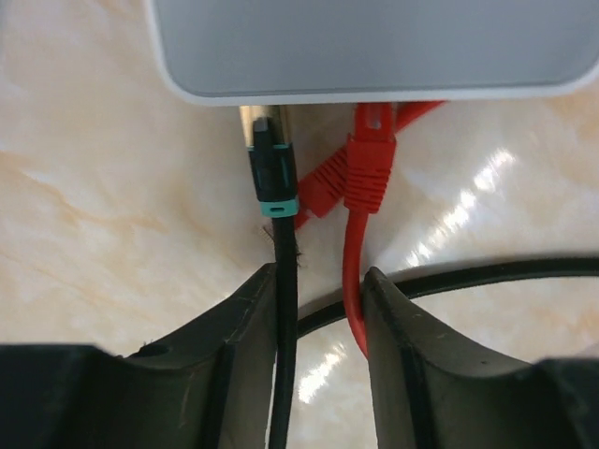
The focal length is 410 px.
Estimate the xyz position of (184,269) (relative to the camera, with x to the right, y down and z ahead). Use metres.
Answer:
(-0.044, 0.017, 0.158)

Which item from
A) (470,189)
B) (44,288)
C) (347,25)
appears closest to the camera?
(347,25)

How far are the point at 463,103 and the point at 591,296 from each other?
0.306 feet

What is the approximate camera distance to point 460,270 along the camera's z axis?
0.481 feet

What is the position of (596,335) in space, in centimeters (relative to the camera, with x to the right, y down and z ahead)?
(12.0, 4.5, 15.6)

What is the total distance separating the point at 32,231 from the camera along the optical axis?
15.5 centimetres

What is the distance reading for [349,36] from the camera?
8.0cm

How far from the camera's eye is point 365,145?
10.8 centimetres

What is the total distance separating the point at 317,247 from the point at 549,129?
0.084 meters

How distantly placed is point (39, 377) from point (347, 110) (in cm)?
10.7

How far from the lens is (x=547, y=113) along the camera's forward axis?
4.61 inches

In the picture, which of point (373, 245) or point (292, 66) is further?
point (373, 245)

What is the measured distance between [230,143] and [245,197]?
1.9 cm

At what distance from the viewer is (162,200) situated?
0.144m

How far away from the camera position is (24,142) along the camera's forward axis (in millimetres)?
138

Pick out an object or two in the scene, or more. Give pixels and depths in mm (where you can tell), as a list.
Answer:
- black cable [286,309]
- red plug [369,165]: 111 mm
- white flat box [384,47]: 80 mm
- black plug [272,168]: 112 mm
- red cable [350,290]

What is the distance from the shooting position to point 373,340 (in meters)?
0.116
